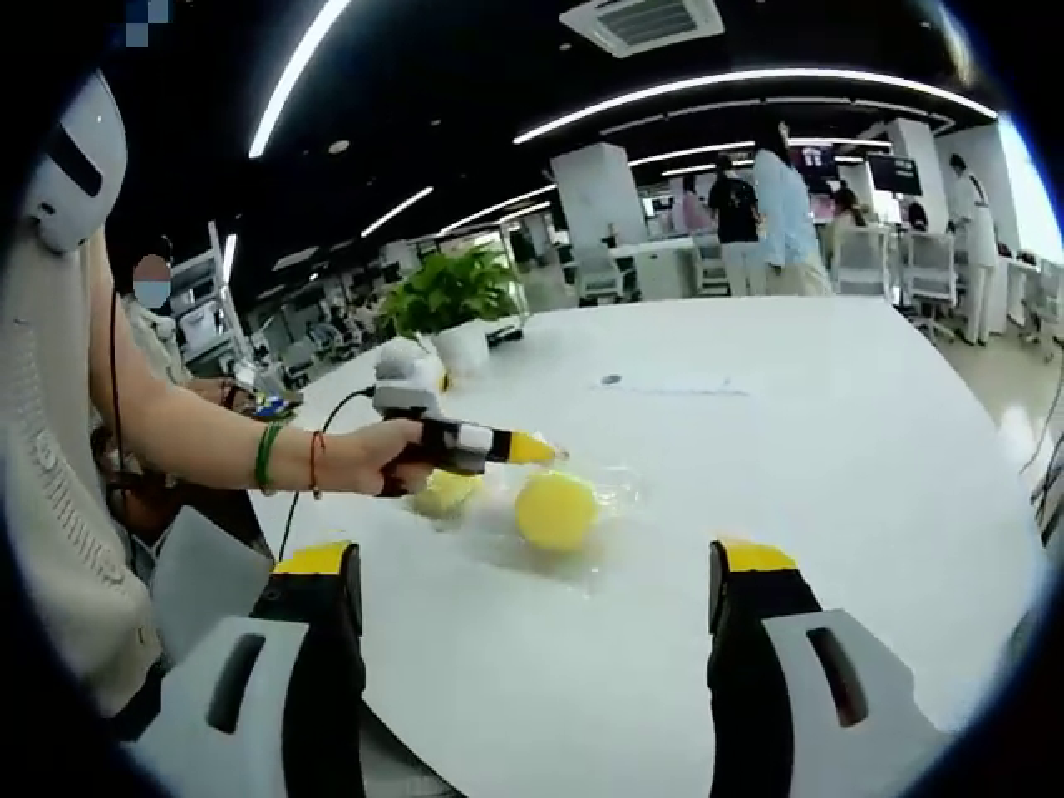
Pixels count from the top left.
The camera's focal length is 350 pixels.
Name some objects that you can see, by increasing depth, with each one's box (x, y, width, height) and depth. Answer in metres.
yellow ball: [515, 472, 83, 80]; 0.301 m
clear plastic bag: [442, 459, 200, 136]; 0.371 m
yellow ball: [412, 470, 70, 49]; 0.408 m
green potted plant: [382, 246, 135, 130]; 0.807 m
white office chair: [692, 233, 38, 63]; 2.682 m
white office chair: [574, 244, 49, 62]; 3.508 m
white office chair: [281, 337, 35, 50]; 4.706 m

